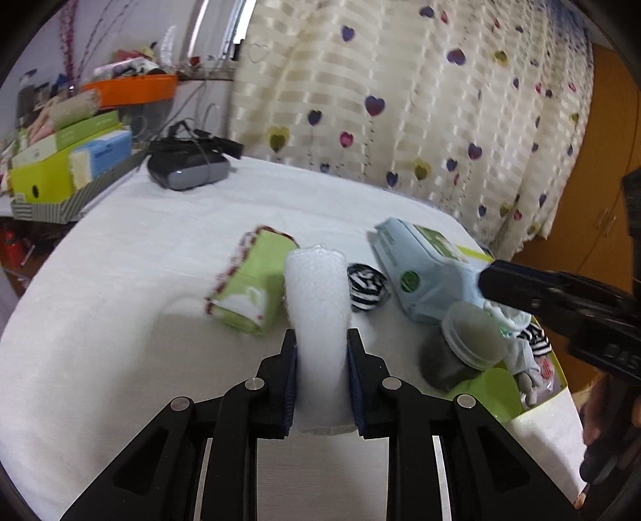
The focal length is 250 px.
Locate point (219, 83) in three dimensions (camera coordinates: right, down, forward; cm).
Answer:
(-29.7, -55.7, 52.4)

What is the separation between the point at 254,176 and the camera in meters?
0.427

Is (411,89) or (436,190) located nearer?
(411,89)

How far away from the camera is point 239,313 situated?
0.172 meters

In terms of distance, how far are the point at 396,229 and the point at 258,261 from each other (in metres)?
0.179

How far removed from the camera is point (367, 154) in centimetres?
69.4

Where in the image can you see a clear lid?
(461, 349)

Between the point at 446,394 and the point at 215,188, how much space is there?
1.356 feet

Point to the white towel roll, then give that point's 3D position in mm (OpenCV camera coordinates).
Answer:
(319,321), at (0, 22, 109)

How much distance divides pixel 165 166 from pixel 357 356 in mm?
378

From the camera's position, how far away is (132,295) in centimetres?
17.7

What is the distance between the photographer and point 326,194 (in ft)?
1.439

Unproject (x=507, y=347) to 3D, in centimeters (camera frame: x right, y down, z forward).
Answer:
(20.6, 8.2, 20.4)

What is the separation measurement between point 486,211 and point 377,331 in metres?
0.908

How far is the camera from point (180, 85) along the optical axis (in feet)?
1.611

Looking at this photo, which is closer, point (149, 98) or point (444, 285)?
point (444, 285)

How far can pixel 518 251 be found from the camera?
0.858 metres

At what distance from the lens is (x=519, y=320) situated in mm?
217

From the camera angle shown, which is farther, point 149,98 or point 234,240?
point 149,98
